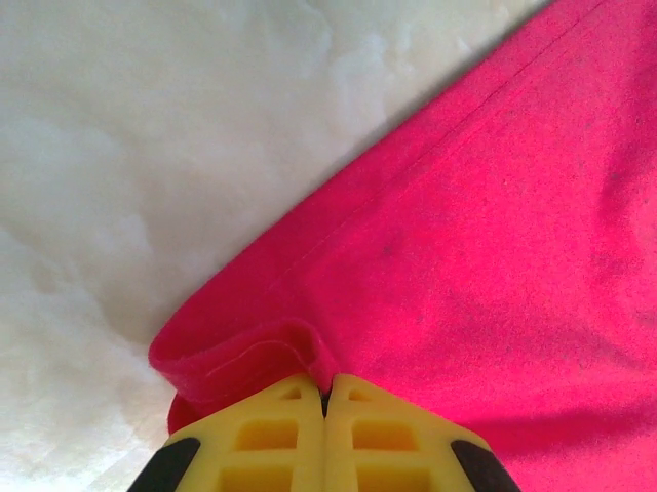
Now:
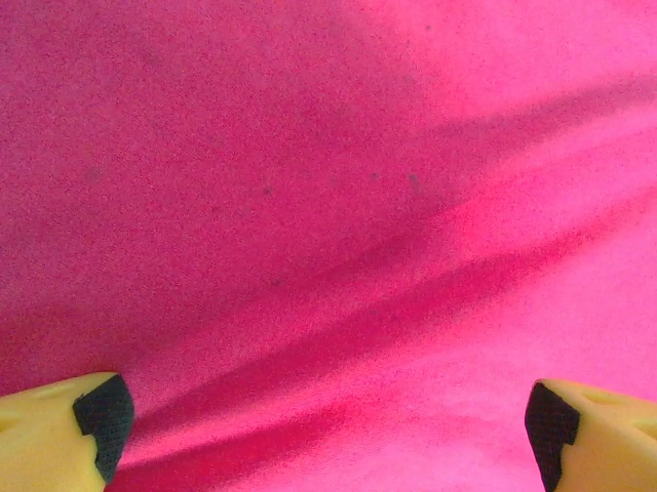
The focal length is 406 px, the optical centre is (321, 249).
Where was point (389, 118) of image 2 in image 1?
[540, 337]
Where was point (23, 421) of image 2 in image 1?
on the gripper
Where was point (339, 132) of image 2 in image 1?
[511, 343]
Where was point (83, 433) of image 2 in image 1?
on the gripper
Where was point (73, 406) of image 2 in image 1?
on the gripper
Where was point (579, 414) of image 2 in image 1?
on the gripper
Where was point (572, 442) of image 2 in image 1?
on the gripper
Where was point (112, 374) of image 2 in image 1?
on the gripper
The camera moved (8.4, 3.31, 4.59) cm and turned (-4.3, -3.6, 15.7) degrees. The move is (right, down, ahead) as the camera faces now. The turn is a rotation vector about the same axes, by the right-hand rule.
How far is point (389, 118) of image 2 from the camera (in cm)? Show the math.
Same point in image 1: (540, 337)
Lens distortion: small
With the camera's turn undone = (540, 337) rotated by (4.3, 3.6, -15.7) degrees = (584, 241)
Parallax in x = 584 - 389 = 195 px
Pixels from centre = 584 - 321 = 263 px
Depth = (focal length * move right - pixels from centre * move ahead) / parallax = (406 * 8.4 - 263 * 4.59) / 195 = (3410.4 - 1207.17) / 195 = 2203.23 / 195 = 11.3 cm
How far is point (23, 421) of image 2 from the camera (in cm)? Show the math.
Same point in image 1: it moves with the camera, so can't triangulate
Depth ≈ 6.9 cm
